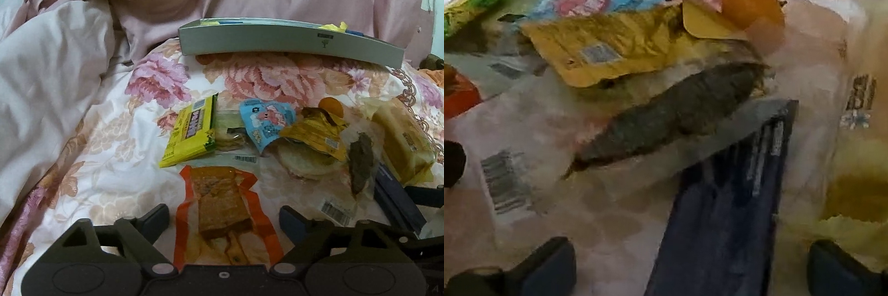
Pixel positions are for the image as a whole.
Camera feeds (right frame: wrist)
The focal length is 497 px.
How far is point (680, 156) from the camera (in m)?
0.173
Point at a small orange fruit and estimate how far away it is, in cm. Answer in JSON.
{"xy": [752, 5], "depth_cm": 23.6}
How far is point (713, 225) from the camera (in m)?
0.155
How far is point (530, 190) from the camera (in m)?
0.165
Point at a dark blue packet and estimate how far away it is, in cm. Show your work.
Pixel: (719, 233)
Edges: (663, 235), (774, 251)
Span in the image = sqrt((774 - 663)^2 + (251 - 235)^2) = 112 px
Actual span: about 3.5 cm
Depth = focal length * actual span / span in the image = 497 * 3.5 / 112 = 15.5 cm
